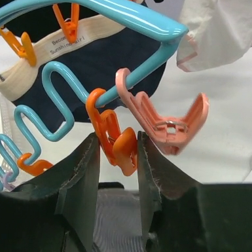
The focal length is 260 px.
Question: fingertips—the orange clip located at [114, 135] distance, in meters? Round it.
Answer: about 0.01 m

